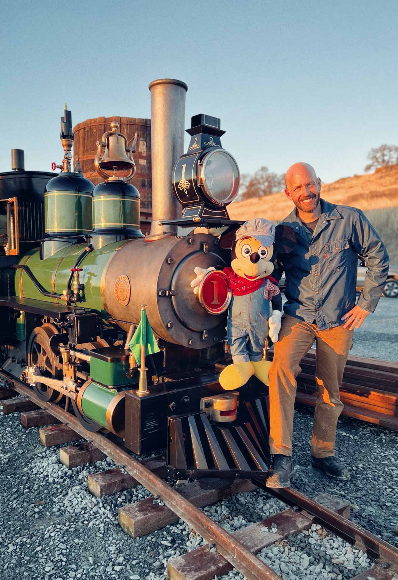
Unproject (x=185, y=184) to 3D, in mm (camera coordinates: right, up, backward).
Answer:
(-105, 791, -3309)

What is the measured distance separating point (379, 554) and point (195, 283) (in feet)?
6.13

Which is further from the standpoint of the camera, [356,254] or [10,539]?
[356,254]

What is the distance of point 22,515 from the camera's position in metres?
2.94

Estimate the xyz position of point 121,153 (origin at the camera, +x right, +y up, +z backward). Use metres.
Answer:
(-0.83, 1.47, -4.75)

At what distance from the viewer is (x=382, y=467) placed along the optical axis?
11.9 feet

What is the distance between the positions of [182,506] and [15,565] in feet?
3.18

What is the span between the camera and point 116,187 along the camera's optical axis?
459cm

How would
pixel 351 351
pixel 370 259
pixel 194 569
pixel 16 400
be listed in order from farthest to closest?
pixel 351 351, pixel 16 400, pixel 370 259, pixel 194 569

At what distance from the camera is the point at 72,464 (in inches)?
140

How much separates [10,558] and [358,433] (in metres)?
3.19

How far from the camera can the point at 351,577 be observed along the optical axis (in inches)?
88.6

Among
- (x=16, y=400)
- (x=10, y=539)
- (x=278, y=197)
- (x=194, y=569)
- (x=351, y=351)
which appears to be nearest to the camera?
(x=194, y=569)

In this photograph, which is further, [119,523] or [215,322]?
[215,322]

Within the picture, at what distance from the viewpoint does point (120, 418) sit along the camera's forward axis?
3250 millimetres

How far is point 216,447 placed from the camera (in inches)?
116

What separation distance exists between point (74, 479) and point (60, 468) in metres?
0.22

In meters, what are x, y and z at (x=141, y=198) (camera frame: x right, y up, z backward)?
(-1.42, 2.27, -10.91)

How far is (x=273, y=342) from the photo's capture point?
3.45 metres

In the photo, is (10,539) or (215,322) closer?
(10,539)

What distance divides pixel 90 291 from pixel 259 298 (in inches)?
66.8

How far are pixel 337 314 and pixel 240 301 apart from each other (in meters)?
0.72

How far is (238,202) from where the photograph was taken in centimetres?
3550
